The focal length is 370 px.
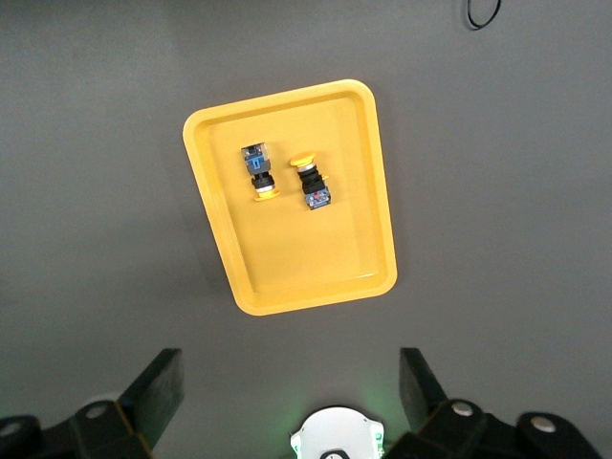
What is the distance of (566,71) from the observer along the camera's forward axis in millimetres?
504

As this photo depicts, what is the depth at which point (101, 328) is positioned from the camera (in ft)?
2.165

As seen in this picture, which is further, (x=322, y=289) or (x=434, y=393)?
(x=322, y=289)

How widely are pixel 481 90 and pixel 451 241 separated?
230mm

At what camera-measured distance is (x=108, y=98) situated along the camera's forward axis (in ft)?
1.699

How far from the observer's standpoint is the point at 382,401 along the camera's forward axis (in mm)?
722

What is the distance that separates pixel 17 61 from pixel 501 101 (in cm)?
67.1

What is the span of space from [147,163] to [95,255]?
0.190 m

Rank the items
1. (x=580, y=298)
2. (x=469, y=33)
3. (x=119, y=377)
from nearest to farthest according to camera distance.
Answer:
(x=469, y=33)
(x=580, y=298)
(x=119, y=377)

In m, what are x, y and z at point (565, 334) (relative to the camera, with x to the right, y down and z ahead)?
(0.466, 0.187, 0.664)

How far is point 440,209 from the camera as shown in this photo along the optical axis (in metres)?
0.578

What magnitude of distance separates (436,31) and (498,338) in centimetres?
52.6

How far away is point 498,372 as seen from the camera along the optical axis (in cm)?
69.6

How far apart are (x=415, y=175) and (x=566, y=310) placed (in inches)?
14.90

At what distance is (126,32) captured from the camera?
0.487 metres

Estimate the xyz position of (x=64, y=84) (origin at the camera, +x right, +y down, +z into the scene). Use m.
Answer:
(-0.341, -0.204, 0.511)

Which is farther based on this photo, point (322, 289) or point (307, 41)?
point (322, 289)

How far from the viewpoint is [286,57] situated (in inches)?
19.64

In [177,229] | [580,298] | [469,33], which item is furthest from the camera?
[580,298]

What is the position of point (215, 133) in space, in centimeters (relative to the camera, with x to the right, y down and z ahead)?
(-13.4, -14.0, 53.1)

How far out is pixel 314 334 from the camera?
66.4 centimetres

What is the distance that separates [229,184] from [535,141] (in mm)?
456

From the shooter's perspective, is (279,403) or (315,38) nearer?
(315,38)
